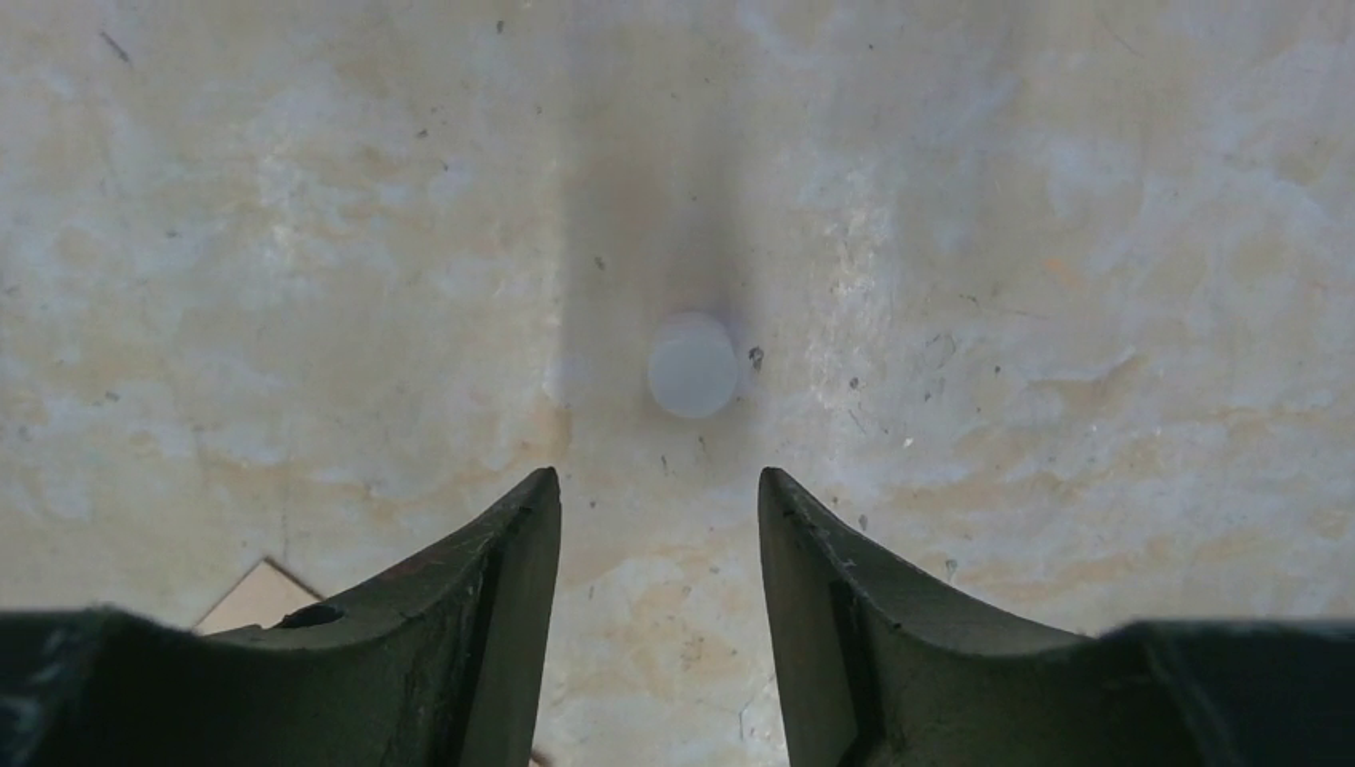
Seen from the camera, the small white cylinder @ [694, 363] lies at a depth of 15.2cm.
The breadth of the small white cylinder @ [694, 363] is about 1.9cm.
